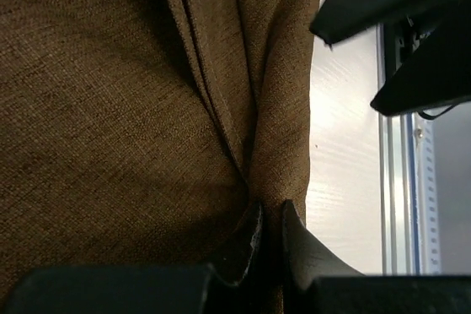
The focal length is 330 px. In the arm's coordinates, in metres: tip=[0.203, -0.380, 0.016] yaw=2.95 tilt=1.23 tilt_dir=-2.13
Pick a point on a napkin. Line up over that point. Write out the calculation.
Napkin: pixel (109, 115)
Spot straight below the gripper: (253, 209)
Offset right in the picture ≈ -0.070 m
Offset up in the picture ≈ 0.028 m
Picture right, in the arm's axes = (cos(yaw), sin(yaw)) = (cos(2.95), sin(2.95)) = (-0.982, 0.190)
Picture up, in the arm's axes = (-sin(yaw), cos(yaw)) = (-0.190, -0.982)
Move = offset right * picture right + offset up * picture up = -0.070 * (-0.982, 0.190) + 0.028 * (-0.190, -0.982) = (0.063, -0.041) m
New position = tip + move = (0.203, -0.380) + (0.063, -0.041) = (0.266, -0.421) m
Length of the move = sqrt(0.063^2 + (-0.041)^2) = 0.075 m
Lined up to begin with (within 0.02 m)? 0.075 >= 0.02, so no
